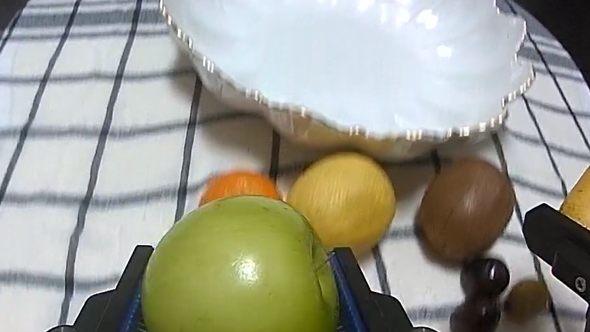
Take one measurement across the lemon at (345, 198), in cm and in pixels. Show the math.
Real span ≈ 5.4 cm
Endpoints: (313, 163), (381, 237)
Span in pixels = √((381 − 313)² + (237 − 163)²) = 100 px
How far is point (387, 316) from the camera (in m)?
0.082
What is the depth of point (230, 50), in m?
0.327
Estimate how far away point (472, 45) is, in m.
0.325
